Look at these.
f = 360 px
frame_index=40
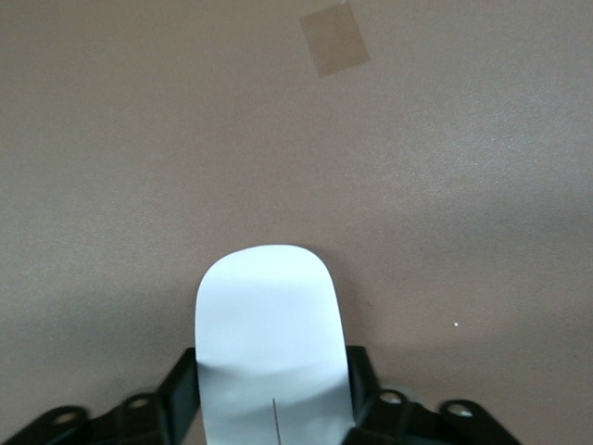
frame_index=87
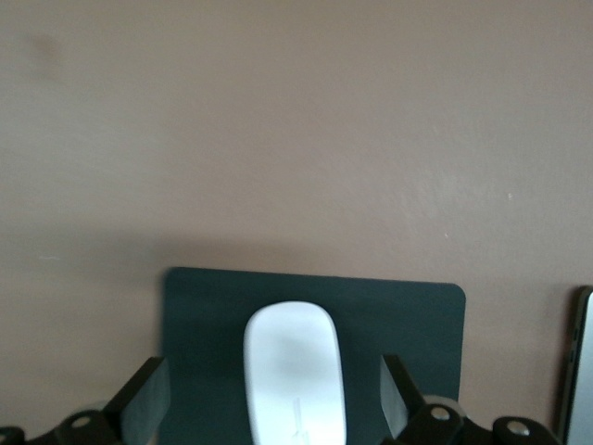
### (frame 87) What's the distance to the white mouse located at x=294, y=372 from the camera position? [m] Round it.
Around 0.22 m.

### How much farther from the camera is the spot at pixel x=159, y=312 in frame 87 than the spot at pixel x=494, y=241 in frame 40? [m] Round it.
0.09 m.

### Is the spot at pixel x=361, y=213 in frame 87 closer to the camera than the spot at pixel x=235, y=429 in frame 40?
Nope.

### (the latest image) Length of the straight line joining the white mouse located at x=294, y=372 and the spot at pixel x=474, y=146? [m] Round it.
Around 0.18 m.

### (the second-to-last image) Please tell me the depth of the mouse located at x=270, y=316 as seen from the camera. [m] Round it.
Around 0.14 m.

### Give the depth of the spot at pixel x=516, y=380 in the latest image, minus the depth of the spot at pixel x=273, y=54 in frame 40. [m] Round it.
0.08 m.

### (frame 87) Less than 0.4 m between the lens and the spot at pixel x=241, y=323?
Yep.

